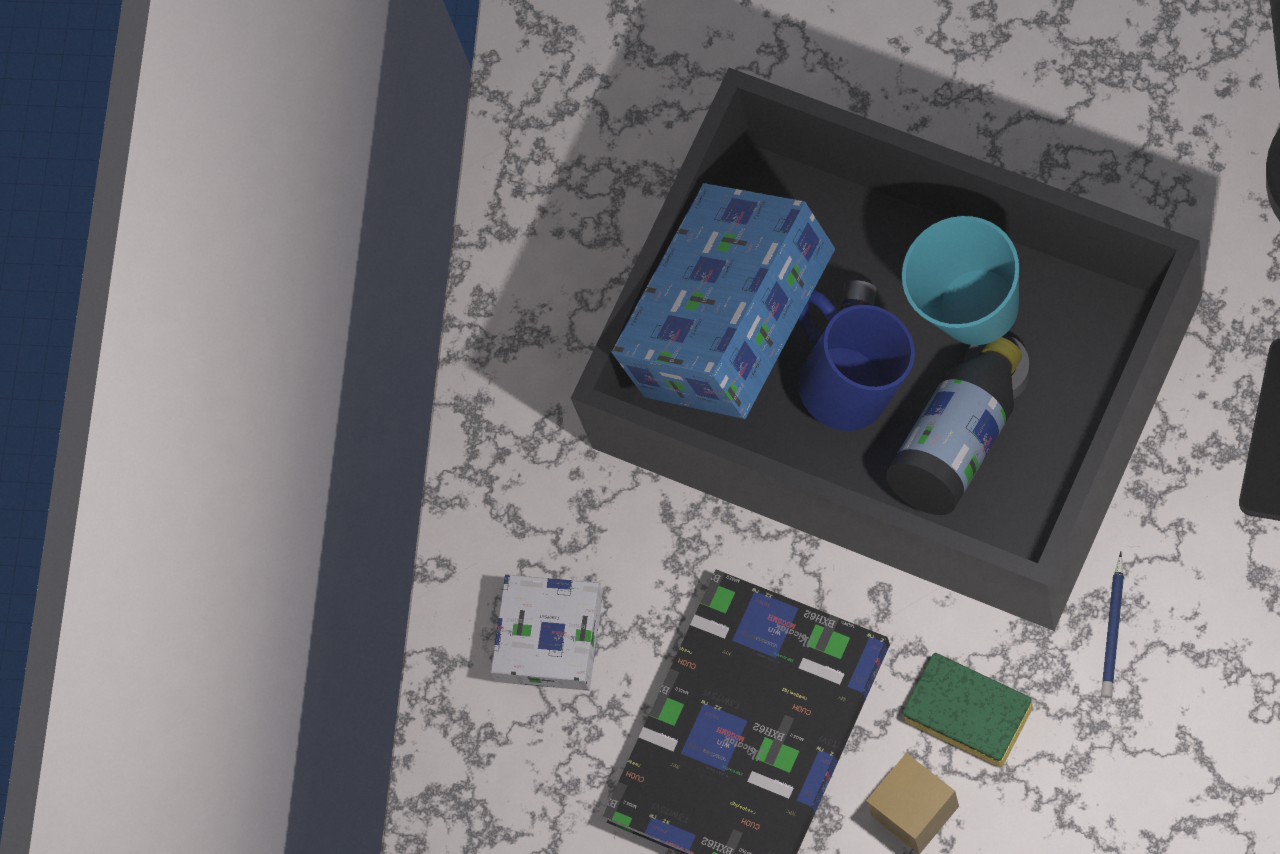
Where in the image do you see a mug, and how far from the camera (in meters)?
(853, 363), 3.465 meters

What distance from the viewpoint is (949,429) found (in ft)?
11.063

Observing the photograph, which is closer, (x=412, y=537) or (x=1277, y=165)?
(x=1277, y=165)

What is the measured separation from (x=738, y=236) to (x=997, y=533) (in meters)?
0.311

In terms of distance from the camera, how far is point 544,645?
3424 millimetres

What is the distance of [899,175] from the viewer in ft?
11.431

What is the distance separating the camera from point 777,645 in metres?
3.406

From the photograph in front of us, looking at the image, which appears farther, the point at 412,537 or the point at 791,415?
the point at 412,537

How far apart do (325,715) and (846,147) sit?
65.8 cm

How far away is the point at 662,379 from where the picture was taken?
337.9 centimetres

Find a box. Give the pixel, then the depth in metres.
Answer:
(547, 632), 3.427 metres

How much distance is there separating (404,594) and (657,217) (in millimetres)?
653

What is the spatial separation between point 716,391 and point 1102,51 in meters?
0.471

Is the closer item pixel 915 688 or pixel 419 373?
pixel 915 688

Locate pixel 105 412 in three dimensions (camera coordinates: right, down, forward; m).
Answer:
(-0.362, -0.010, 2.966)

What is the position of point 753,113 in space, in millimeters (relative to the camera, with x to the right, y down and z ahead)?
(91, -251, 3499)

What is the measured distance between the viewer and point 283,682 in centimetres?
351.0

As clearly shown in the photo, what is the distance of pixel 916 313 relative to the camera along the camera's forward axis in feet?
11.489

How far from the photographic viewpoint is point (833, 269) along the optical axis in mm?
3524
